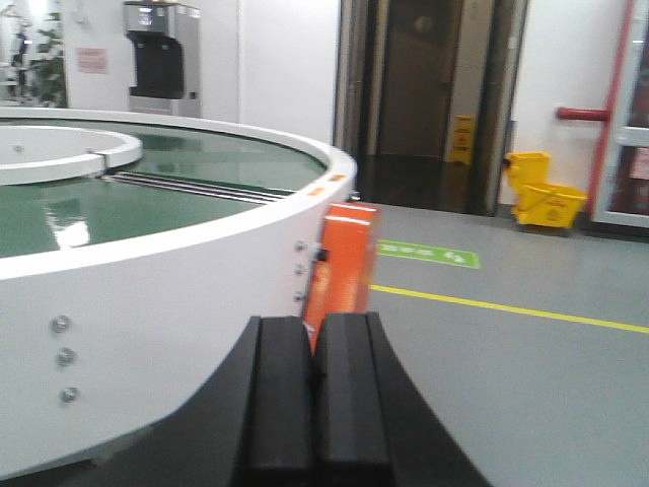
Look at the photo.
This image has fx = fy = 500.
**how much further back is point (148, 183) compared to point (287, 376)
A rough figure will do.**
97 cm

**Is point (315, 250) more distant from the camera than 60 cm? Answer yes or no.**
yes

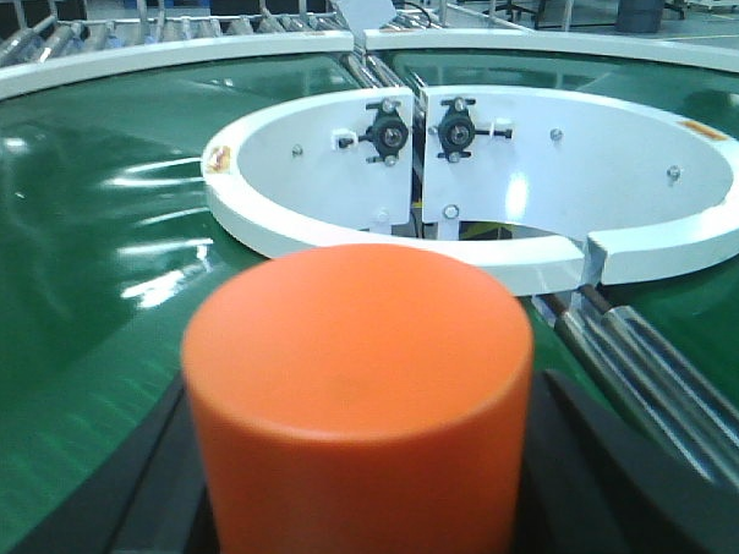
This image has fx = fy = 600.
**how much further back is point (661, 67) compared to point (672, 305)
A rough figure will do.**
75 cm

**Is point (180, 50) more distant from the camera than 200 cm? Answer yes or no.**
no

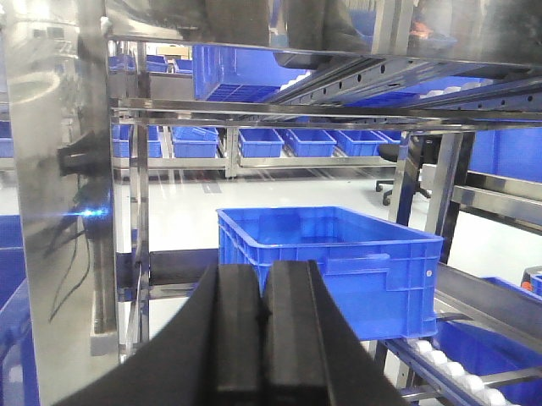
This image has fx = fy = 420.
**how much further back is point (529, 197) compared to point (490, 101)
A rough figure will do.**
30 cm

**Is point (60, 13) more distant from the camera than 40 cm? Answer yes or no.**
no

